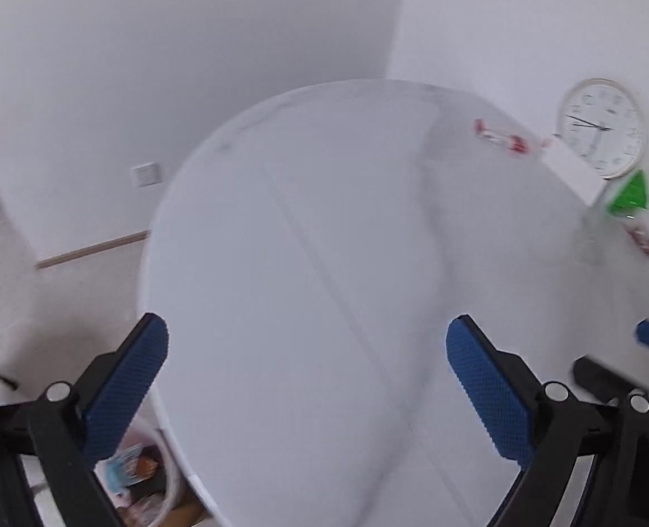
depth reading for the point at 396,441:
33.2 centimetres
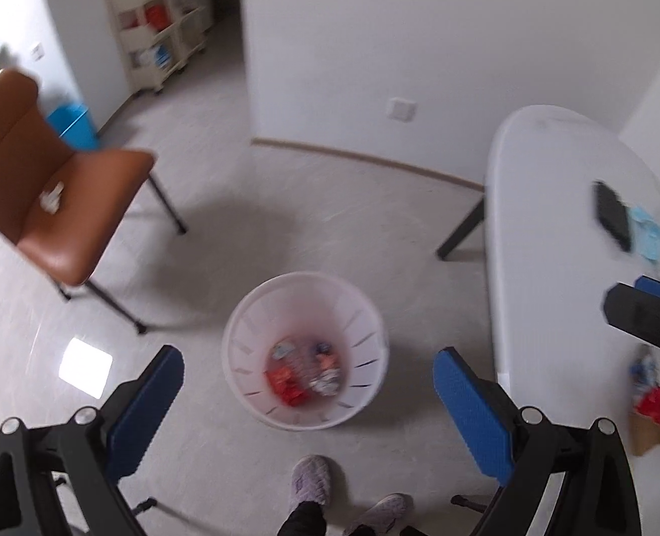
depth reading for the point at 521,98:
92.3 centimetres
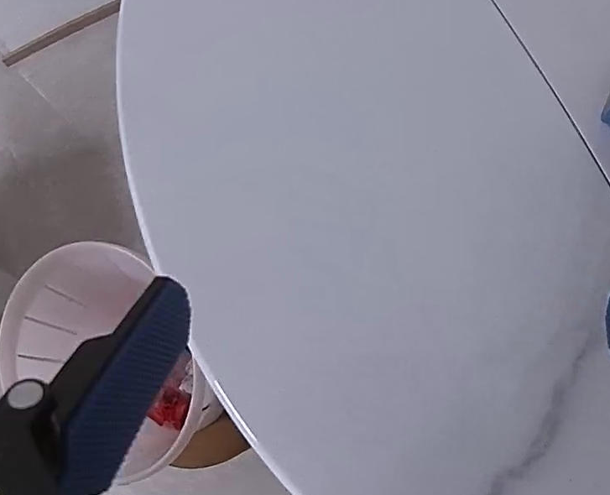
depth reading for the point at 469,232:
25.5 centimetres
